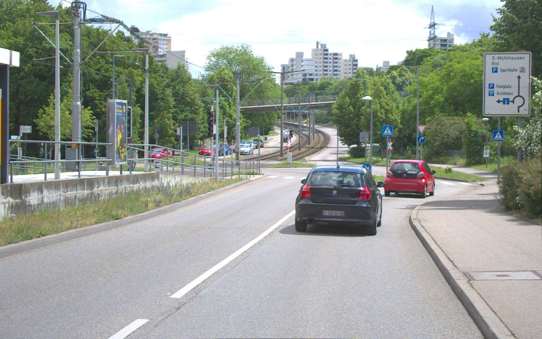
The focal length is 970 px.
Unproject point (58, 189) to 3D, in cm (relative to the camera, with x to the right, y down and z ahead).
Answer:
(-482, 54, 2215)

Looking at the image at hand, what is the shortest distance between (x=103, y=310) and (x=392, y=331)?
291 centimetres

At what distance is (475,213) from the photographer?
25962 millimetres

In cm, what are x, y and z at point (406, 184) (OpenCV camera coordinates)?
(520, 69, 3671)

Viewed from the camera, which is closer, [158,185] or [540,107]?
[540,107]

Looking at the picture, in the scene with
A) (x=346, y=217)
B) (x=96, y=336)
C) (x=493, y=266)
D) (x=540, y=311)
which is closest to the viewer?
(x=96, y=336)

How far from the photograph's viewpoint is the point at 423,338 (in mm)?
8736

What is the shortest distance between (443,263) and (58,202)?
34.2 ft

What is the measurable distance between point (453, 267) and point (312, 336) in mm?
5367

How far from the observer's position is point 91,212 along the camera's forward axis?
2234 centimetres

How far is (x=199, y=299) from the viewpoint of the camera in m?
10.7

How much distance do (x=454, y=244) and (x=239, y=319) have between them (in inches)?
330

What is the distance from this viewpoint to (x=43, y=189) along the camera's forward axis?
21161 millimetres

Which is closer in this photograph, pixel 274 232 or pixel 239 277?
pixel 239 277

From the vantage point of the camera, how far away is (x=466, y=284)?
11.7m

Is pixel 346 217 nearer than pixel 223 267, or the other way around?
pixel 223 267

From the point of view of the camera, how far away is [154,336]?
8.30 m

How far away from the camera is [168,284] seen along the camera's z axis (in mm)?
11671

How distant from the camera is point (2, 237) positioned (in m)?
14.8

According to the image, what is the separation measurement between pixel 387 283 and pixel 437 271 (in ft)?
5.71

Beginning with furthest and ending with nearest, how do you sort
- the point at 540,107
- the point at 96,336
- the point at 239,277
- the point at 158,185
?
the point at 158,185, the point at 540,107, the point at 239,277, the point at 96,336

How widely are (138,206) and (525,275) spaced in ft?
41.3

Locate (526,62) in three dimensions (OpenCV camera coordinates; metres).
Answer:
(7.69, -3.08, 28.92)
